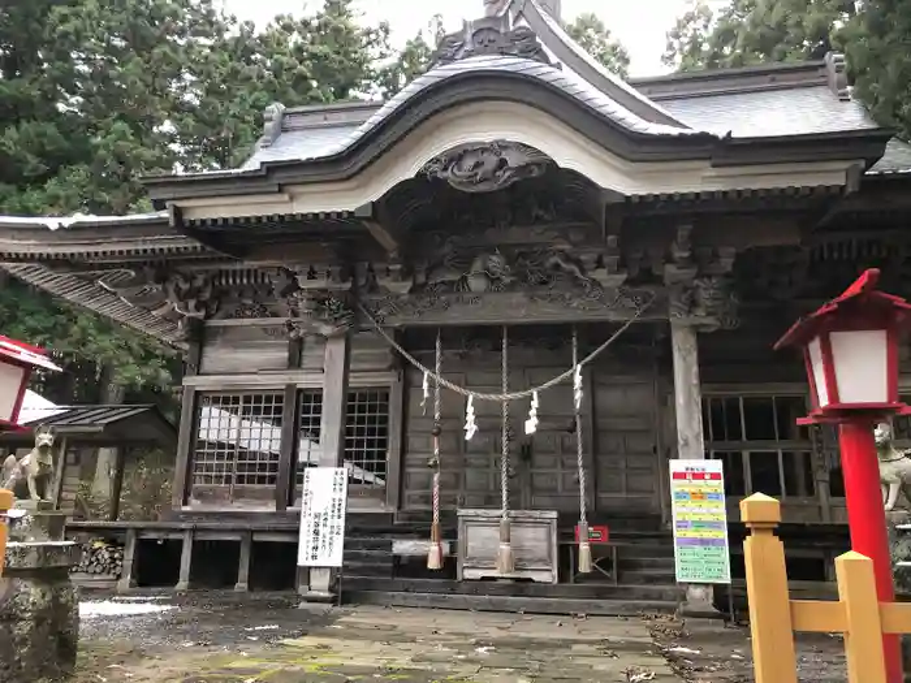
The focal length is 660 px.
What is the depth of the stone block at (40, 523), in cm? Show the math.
Edge pixels: (9, 520), (65, 520)
Real size ≈ 38.4 cm
Size in pixels = 65 − 9 = 56 px
Depth = focal length × real size ÷ size in pixels = 660 × 38.4 ÷ 56 = 452.6 cm
